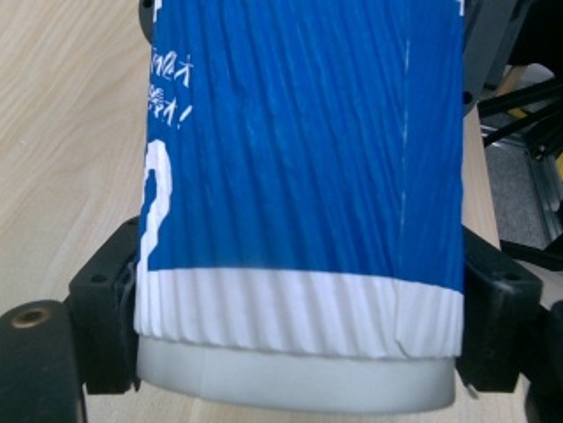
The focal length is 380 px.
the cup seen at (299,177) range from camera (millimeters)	57
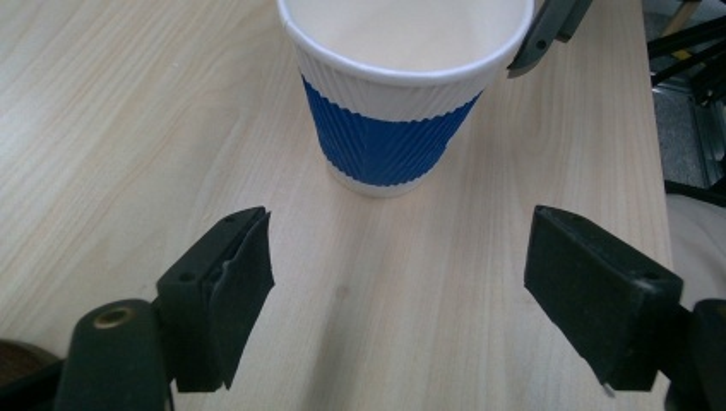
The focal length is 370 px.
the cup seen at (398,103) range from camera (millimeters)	111
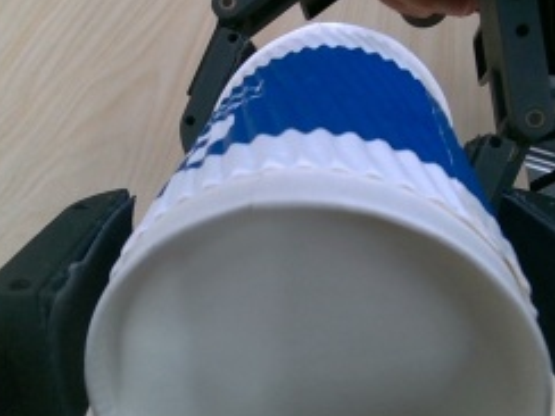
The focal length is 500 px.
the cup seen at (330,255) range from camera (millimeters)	65
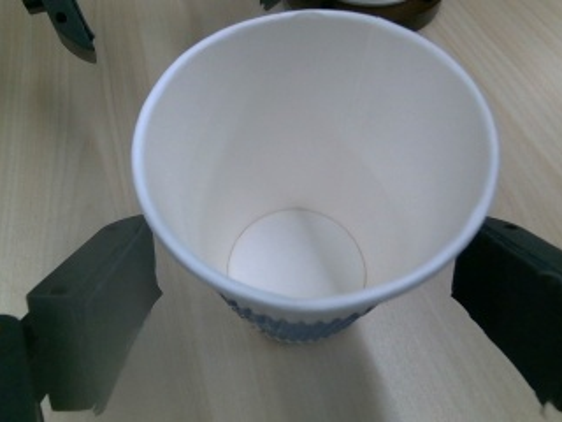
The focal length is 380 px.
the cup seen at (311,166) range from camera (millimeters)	128
